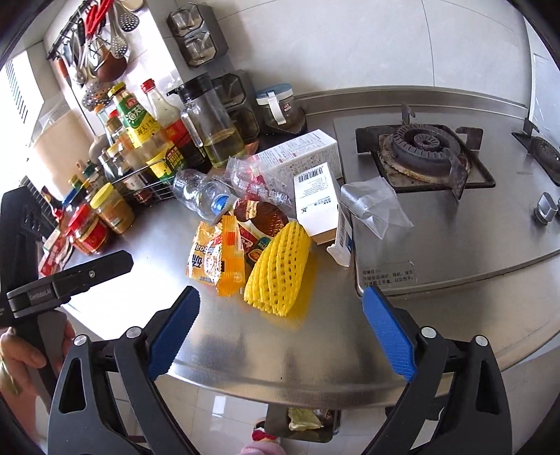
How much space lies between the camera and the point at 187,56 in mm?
335

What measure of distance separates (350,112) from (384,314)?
1.659ft

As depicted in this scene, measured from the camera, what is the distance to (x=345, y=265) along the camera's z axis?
0.205m

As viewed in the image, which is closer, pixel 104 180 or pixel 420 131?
pixel 420 131

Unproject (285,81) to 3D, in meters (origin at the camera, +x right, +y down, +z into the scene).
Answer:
(0.016, -0.379, 0.452)

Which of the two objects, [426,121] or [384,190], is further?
[426,121]

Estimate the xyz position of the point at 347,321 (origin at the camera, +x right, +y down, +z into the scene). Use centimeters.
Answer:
(6.1, 8.1, 17.3)

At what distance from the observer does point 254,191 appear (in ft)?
0.837

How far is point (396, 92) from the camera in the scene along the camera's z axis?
0.402 meters

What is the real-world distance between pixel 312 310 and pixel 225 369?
10.3 centimetres

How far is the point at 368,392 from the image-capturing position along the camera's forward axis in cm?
12.5

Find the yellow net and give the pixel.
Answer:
[276,269]

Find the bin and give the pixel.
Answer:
(300, 422)

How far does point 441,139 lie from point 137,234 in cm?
59.2

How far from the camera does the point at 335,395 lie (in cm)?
13.3

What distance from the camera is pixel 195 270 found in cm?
21.4

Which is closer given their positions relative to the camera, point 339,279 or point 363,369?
point 363,369

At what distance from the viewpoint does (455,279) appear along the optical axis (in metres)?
0.148

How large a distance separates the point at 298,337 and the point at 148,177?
41.8 centimetres
